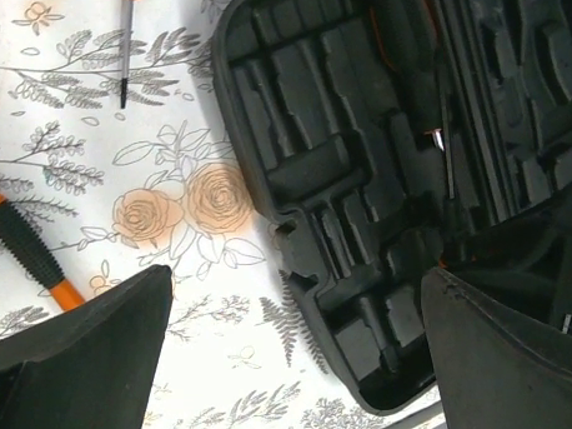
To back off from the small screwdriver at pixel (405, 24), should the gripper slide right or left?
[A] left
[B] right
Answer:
[A]
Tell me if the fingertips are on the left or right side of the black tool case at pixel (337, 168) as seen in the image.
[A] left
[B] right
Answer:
[A]
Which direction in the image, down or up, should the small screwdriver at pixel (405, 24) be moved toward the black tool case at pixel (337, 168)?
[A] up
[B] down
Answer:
[B]
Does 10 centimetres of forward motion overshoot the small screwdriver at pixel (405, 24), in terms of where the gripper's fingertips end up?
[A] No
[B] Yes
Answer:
[A]
